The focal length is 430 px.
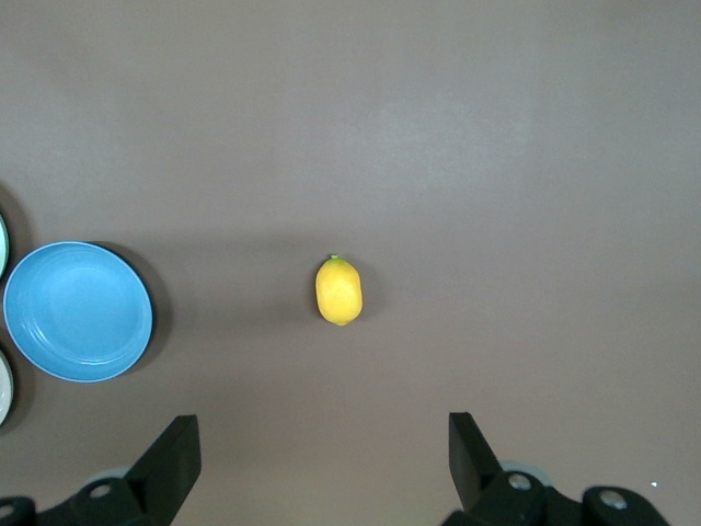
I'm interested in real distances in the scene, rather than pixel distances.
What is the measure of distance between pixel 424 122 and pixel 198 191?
313 mm

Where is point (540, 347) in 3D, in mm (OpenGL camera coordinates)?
(271, -120, -609)

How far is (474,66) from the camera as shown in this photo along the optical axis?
543 millimetres

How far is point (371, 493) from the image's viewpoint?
647 mm

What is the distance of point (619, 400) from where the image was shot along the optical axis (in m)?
0.624

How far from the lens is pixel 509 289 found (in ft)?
1.948

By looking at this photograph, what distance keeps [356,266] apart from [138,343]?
0.319 metres

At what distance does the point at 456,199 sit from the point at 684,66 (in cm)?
33.7

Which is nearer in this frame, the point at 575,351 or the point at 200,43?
the point at 200,43

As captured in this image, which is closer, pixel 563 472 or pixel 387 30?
pixel 387 30

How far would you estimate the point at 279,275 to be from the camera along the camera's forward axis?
23.13 inches

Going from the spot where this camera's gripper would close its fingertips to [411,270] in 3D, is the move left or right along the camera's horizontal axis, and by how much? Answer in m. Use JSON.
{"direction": "right", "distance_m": 0.091}

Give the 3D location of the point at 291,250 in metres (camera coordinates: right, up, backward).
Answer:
(-0.084, 0.020, -0.582)

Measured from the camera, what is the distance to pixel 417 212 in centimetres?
57.4

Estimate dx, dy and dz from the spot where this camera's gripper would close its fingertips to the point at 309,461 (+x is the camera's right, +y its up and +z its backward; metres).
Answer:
(-0.055, -0.238, -0.473)

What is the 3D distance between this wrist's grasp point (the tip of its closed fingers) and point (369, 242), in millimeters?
428

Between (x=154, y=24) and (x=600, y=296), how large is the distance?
699mm

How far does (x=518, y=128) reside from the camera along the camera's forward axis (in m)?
0.557

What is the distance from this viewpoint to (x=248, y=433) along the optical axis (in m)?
0.628

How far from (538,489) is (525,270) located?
1.731 feet

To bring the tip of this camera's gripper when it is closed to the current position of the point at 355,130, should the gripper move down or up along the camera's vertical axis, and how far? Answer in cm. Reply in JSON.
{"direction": "up", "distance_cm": 23.5}

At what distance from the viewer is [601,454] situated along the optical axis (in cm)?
63.9

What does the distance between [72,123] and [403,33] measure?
1.461ft

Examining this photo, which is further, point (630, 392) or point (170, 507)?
point (630, 392)

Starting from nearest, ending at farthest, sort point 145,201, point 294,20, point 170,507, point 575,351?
1. point 170,507
2. point 294,20
3. point 145,201
4. point 575,351

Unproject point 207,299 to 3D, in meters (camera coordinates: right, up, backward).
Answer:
(-0.203, -0.049, -0.592)

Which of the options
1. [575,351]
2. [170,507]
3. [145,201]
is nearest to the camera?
[170,507]
